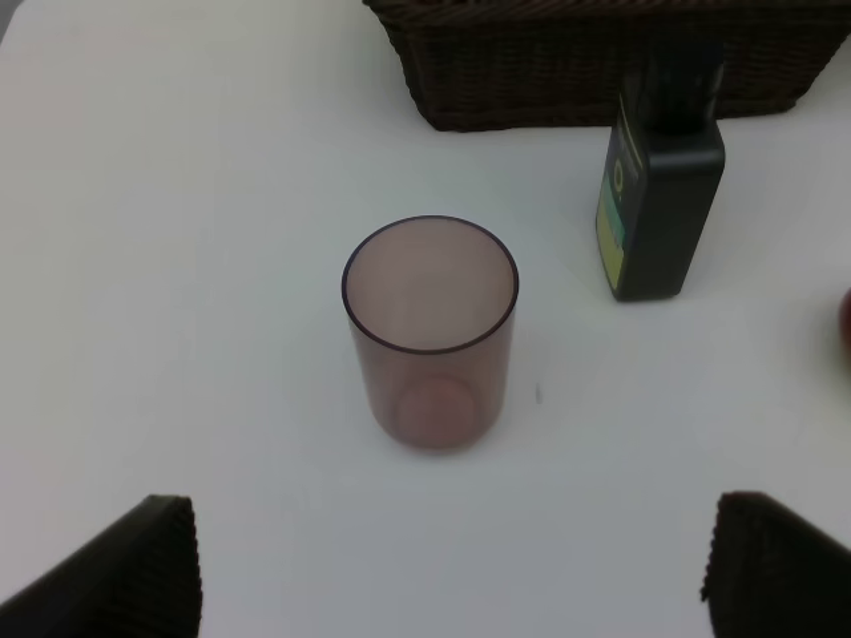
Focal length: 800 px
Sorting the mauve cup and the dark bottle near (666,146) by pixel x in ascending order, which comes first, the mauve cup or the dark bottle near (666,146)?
the mauve cup
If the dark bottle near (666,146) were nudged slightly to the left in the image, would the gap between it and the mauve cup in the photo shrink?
yes
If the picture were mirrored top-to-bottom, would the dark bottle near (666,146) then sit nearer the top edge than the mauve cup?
no
